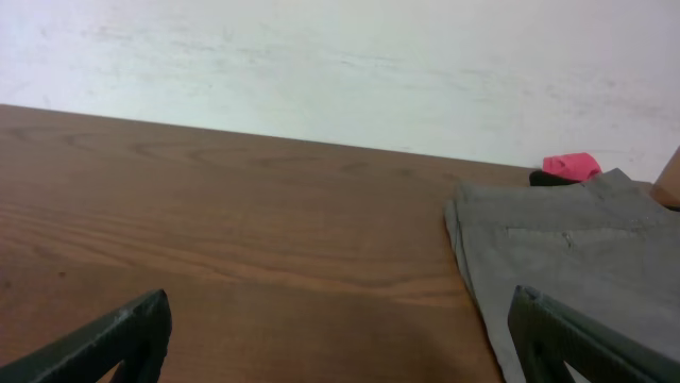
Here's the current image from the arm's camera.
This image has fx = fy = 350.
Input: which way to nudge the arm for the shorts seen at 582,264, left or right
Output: right
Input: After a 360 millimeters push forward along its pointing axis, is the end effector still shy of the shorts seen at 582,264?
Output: no
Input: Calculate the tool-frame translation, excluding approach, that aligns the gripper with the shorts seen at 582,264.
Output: right by 246 millimeters, down by 140 millimeters
